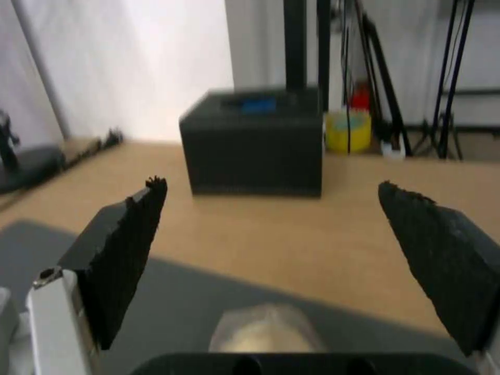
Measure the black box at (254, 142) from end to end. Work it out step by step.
Actual span ≈ 19.5 cm
Opposite edges: (182, 142), (322, 142)
Span in pixels = 322 - 182 = 140 px
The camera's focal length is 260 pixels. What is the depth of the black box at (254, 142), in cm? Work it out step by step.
Depth = focal length × actual span / span in pixels = 260 × 19.5 / 140 = 36.2 cm
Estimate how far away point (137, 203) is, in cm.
10.0
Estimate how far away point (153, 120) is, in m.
0.58
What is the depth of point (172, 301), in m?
0.27
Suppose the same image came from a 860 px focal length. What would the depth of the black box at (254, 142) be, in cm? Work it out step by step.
Depth = focal length × actual span / span in pixels = 860 × 19.5 / 140 = 119.8 cm
